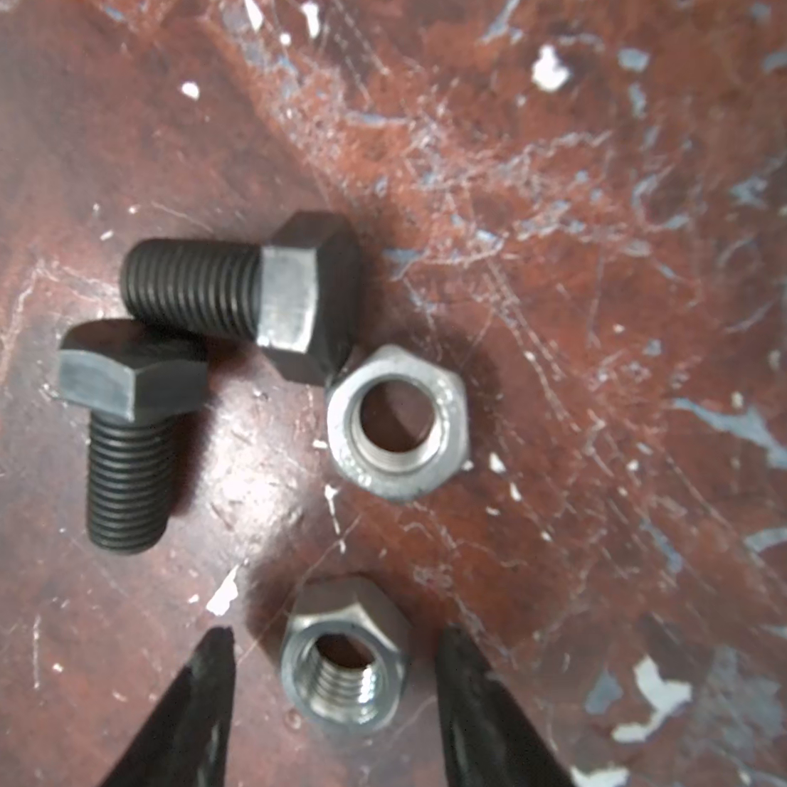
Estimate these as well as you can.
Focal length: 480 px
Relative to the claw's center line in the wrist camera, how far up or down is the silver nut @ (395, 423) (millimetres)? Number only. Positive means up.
+38
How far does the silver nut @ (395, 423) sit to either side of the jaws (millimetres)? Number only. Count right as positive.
+14
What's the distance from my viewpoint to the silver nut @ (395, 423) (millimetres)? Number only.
94
